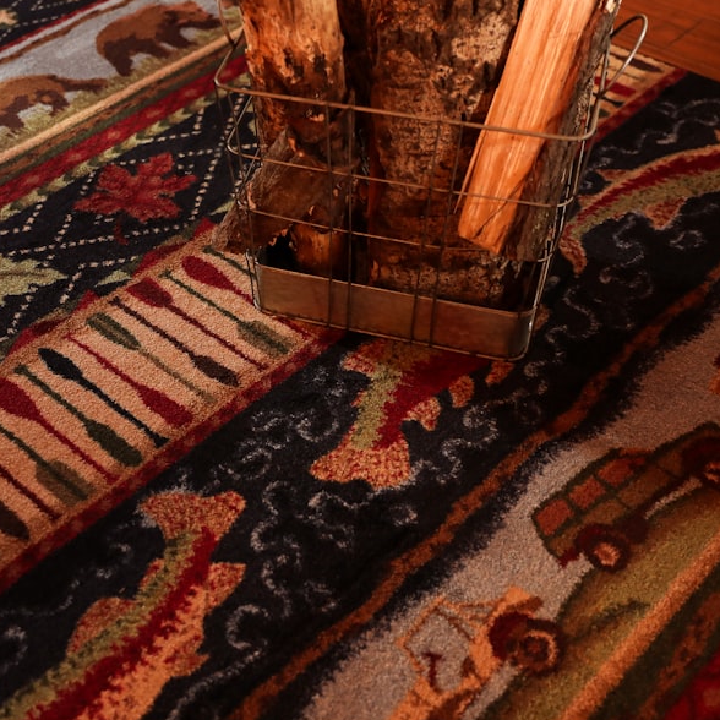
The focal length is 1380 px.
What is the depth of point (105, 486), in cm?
154.4
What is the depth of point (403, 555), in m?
1.453
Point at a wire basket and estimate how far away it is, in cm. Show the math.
Pixel: (403, 225)
Opposite edges: (238, 207), (557, 240)
Size in the image = √((557 - 238)² + (240 - 207)²) = 321 px
Actual size ≈ 36.7 cm
Depth = focal length · actual size / size in the image = 1380 · 36.7 / 321 = 157.8 cm
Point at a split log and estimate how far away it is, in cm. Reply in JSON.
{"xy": [434, 103], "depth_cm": 144.5}
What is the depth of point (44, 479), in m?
1.559
